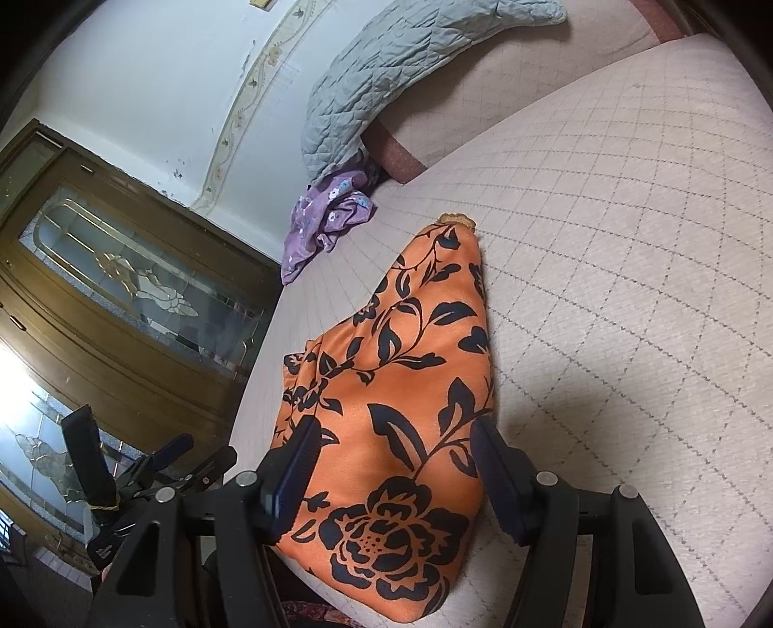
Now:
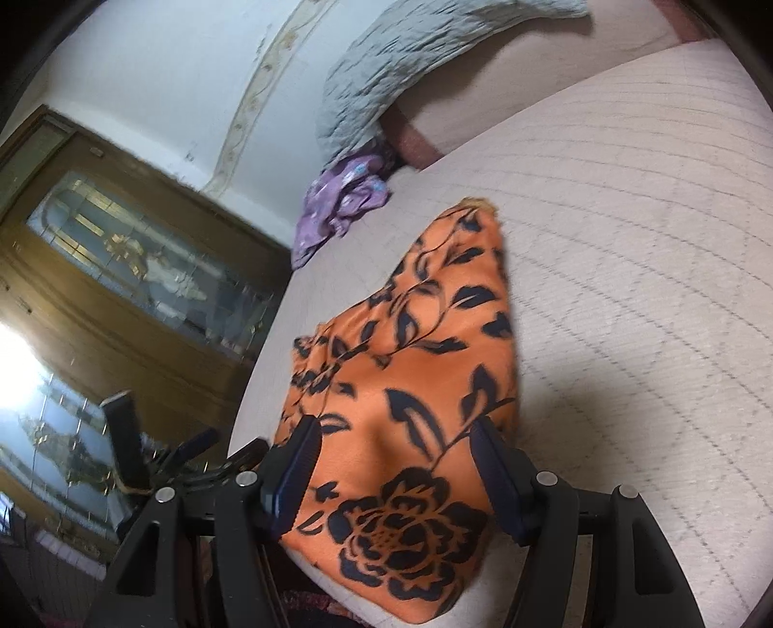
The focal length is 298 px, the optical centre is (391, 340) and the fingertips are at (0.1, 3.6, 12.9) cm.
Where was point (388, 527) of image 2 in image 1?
[374, 532]
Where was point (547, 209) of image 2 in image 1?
[524, 222]
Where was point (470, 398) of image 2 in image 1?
[448, 411]
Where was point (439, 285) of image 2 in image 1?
[419, 302]
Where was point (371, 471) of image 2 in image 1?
[358, 481]
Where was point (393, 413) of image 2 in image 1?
[376, 426]
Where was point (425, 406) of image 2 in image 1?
[406, 420]
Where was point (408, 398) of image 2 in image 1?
[390, 412]
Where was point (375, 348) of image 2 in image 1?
[360, 364]
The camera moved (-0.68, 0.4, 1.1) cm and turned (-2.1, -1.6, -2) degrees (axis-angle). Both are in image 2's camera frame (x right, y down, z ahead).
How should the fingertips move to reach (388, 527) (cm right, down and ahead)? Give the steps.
Match in image 1: (374, 532)
Lens distortion: too large to triangulate
Depth by eye: about 12.1 cm
Right of the camera: about -0.2 cm
Down from the camera: about 8.9 cm
From the fingertips = (right, down, depth) - fingertips = (-0.2, 8.9, 12.1) - (0.1, 3.6, 12.9) = (-0.3, 5.3, -0.8) cm
Between the fingers? no
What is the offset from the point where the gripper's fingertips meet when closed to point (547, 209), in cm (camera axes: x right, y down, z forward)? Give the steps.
Match in image 1: (524, 222)
Lens distortion: too large to triangulate
Depth by eye: about 23.0 cm
Right of the camera: about 14.5 cm
Down from the camera: about -12.1 cm
From the fingertips = (right, down, depth) - fingertips = (14.5, -12.1, 23.0) - (0.1, 3.6, 12.9) = (14.4, -15.7, 10.1) cm
Between the fingers? no
